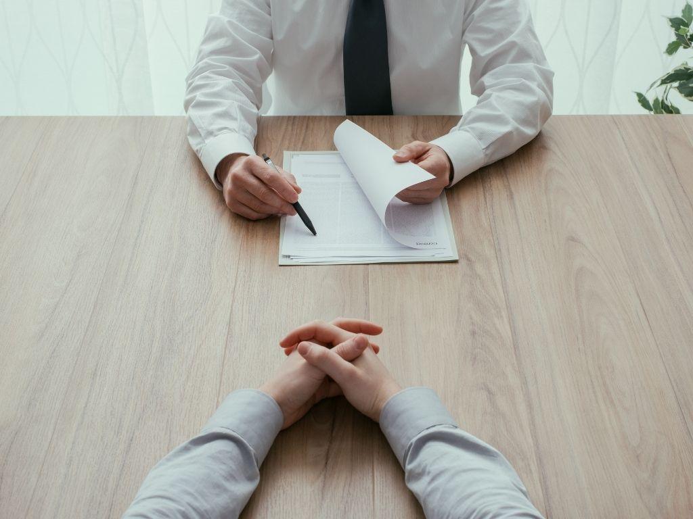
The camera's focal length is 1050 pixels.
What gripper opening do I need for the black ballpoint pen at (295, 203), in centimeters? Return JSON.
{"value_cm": 0.8}

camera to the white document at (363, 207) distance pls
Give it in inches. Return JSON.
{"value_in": 52.3}

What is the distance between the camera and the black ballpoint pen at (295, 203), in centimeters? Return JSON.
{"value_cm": 129.7}

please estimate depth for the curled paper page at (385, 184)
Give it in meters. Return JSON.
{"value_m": 1.297}

